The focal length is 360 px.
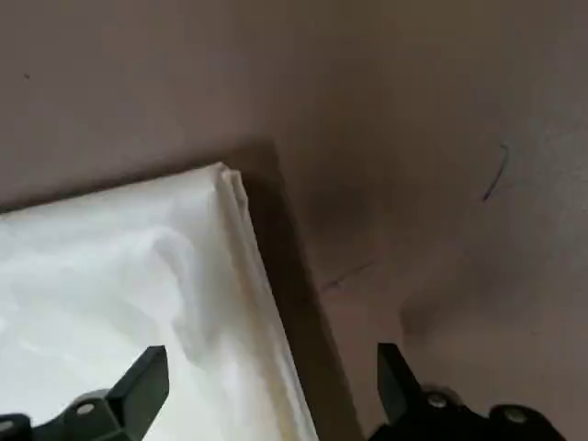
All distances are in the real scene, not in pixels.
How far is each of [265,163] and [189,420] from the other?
131 millimetres

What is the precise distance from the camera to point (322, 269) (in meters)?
0.149

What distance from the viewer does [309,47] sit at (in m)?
0.119

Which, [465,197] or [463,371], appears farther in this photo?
[463,371]

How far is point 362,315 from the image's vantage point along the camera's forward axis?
0.506ft

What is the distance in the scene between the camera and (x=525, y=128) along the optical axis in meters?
0.118

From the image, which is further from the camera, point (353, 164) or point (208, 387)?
point (208, 387)

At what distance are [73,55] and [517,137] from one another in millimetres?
162

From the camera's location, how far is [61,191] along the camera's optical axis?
154 mm

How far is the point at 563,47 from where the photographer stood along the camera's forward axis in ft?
0.355

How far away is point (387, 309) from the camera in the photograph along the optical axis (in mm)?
151

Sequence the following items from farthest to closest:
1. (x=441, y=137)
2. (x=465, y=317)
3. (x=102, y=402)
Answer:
(x=465, y=317) > (x=441, y=137) > (x=102, y=402)

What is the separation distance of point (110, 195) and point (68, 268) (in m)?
0.044

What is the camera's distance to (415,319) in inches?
5.93

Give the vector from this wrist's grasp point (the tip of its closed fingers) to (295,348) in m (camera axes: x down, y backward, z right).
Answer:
(0.005, -0.010, 0.009)

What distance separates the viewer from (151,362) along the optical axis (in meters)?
0.125

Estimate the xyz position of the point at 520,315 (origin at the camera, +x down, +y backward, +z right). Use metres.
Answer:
(0.038, -0.143, 0.091)

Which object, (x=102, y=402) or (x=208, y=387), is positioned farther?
(x=208, y=387)

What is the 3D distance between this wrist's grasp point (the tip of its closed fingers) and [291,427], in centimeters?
4.4

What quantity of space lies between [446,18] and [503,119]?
0.124ft

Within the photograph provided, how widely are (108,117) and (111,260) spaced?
2.33 inches

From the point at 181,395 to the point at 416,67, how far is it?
0.172 meters

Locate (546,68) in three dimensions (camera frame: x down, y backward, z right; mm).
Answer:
(-48, -111, 79)

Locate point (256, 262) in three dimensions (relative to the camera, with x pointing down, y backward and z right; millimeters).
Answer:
(17, -147, -16)

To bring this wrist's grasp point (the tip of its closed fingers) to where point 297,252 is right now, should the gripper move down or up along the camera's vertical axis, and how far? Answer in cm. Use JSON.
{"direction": "up", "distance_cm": 4.2}

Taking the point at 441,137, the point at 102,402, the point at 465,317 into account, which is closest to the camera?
the point at 102,402

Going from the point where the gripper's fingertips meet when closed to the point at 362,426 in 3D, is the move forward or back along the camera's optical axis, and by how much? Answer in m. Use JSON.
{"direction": "forward", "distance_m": 0.022}
